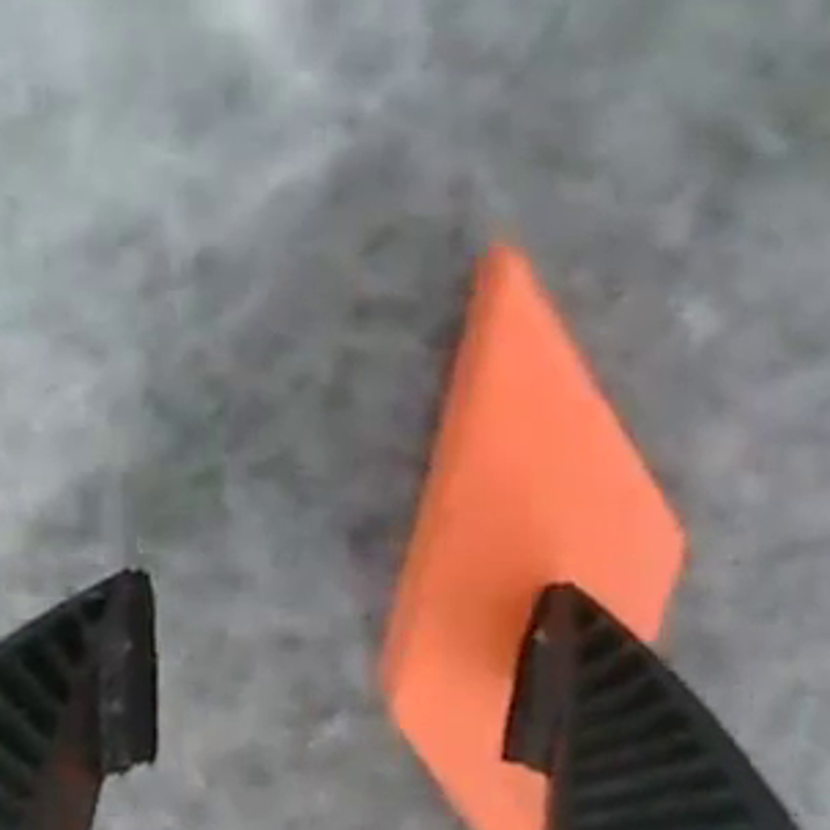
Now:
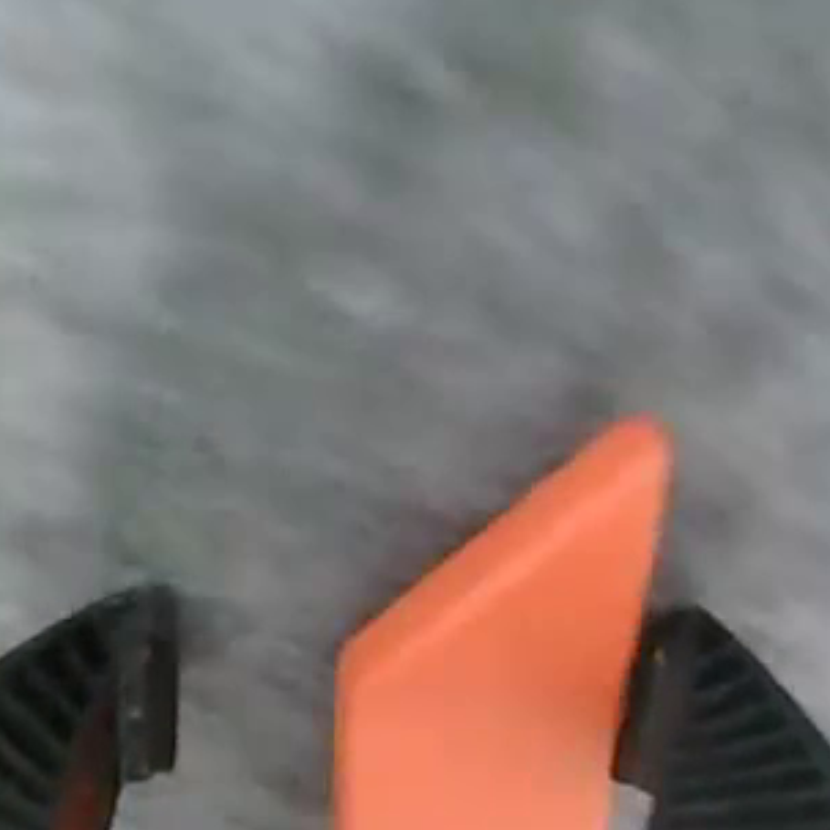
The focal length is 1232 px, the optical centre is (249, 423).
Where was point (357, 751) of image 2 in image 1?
hidden
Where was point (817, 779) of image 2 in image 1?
on the gripper
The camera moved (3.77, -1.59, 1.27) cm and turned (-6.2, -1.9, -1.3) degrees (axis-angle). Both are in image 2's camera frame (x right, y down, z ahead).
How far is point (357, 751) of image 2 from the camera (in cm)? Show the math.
In image 1: hidden, so can't triangulate
Depth by eye ≈ 11.9 cm
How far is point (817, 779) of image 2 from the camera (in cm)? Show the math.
In image 1: it moves with the camera, so can't triangulate
Depth by eye ≈ 9.7 cm
